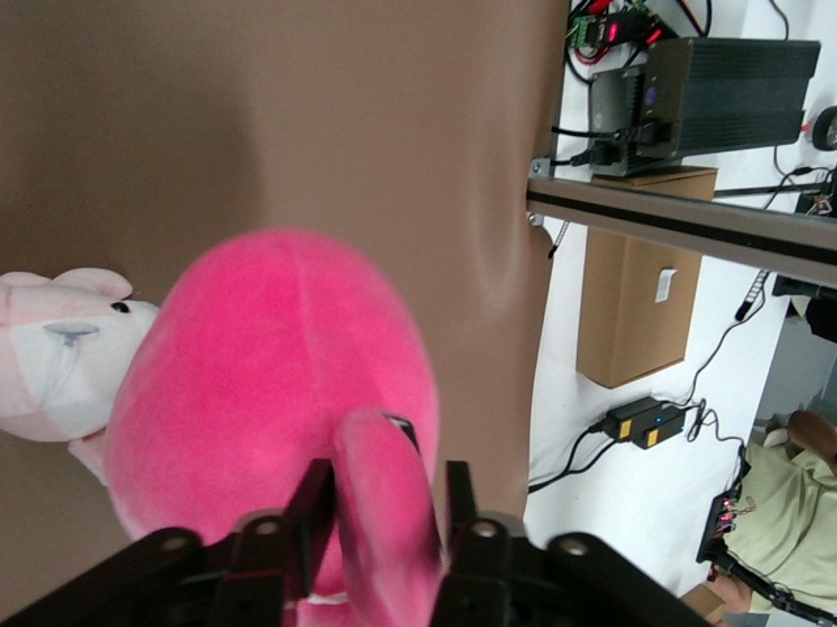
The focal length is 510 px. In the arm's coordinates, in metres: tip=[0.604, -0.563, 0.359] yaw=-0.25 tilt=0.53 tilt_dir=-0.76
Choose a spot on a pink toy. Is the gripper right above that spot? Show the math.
Pink toy: at (277, 352)
Spot straight below the gripper: (231, 270)
Gap right in the picture ≈ -0.021 m (measured parallel to the ground, though from here the point appears right of the landing spot)
Gap up in the picture ≈ 0.040 m (measured parallel to the ground, though from here the point appears below the landing spot)
Picture right, in the arm's axes = (cos(yaw), sin(yaw)) = (cos(-0.25), sin(-0.25)) = (0.969, -0.247)
Picture up, in the arm's axes = (-sin(yaw), cos(yaw)) = (0.247, 0.969)
Move = gap right × picture right + gap up × picture up = -0.021 × (0.969, -0.247) + 0.040 × (0.247, 0.969) = (-0.010, 0.044) m
New position = tip + move = (0.604, -0.563) + (-0.010, 0.044) = (0.594, -0.519) m
Distance to move = √((-0.010)² + 0.044²) = 0.045 m
Lined up (within 0.02 m)? 0.045 ≥ 0.02, so no
